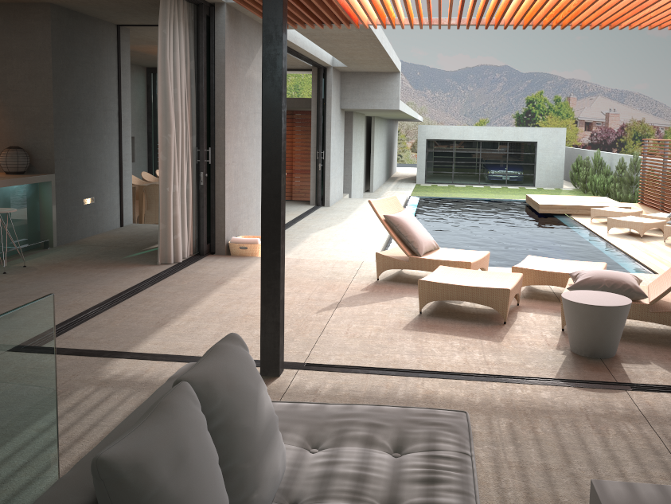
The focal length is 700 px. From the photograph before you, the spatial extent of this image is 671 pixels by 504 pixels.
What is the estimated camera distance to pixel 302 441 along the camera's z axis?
8.65 ft

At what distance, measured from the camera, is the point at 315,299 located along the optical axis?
6.43 meters

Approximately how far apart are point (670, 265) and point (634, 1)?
192 inches

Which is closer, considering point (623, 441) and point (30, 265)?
point (623, 441)

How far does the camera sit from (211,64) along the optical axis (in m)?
8.18

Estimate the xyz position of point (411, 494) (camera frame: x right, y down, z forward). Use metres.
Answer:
(0.24, 0.75, 2.24)

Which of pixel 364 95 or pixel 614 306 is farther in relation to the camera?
pixel 364 95

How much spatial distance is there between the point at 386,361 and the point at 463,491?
2514 millimetres

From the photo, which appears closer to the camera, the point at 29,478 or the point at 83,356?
the point at 29,478

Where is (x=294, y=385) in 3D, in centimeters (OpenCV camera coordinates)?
(-24, 79, 426)

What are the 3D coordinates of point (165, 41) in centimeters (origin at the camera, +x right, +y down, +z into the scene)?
(-182, -225, 743)

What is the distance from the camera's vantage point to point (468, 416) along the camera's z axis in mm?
2840

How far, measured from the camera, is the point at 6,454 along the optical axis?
2.11 m

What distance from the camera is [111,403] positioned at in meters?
3.96

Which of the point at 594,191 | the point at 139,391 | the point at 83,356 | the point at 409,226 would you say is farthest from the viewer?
the point at 594,191

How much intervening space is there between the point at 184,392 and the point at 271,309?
8.34 feet

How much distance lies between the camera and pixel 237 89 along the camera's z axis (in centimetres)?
868

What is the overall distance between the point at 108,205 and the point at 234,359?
8.58 m

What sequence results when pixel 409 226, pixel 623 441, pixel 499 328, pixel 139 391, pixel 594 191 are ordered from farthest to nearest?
pixel 594 191 → pixel 409 226 → pixel 499 328 → pixel 139 391 → pixel 623 441

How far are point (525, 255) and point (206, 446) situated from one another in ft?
31.2

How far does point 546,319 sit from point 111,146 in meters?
6.86

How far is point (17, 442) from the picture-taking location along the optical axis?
7.10ft

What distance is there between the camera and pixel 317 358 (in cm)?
481
